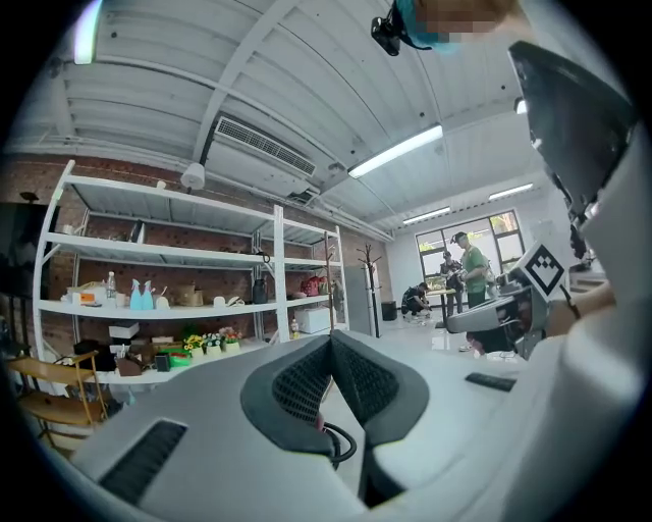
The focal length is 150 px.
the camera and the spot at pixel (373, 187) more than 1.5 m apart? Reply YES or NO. YES
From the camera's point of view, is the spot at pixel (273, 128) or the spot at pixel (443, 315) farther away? the spot at pixel (443, 315)
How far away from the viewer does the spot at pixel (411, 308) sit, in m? 3.97 m
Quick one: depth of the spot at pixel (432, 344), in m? 2.10 m
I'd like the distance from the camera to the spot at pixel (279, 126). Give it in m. 1.40 m
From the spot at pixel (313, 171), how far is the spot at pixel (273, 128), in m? 0.73 m
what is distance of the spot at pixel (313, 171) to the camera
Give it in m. 1.90 m
